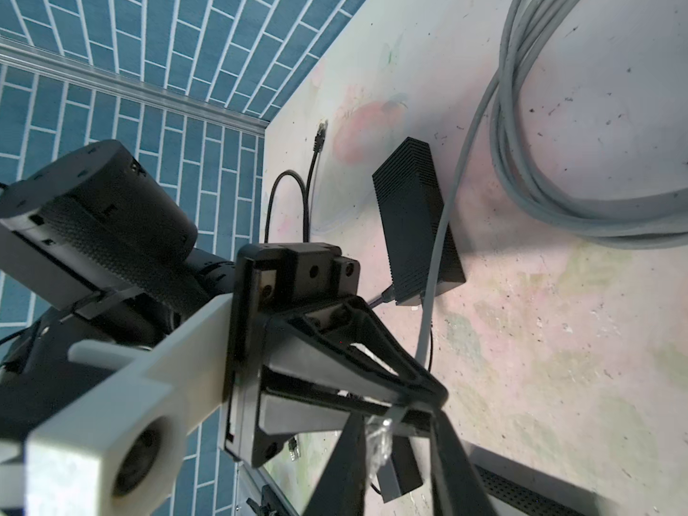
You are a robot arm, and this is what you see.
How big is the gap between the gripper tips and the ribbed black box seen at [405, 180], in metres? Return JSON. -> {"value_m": 0.242}
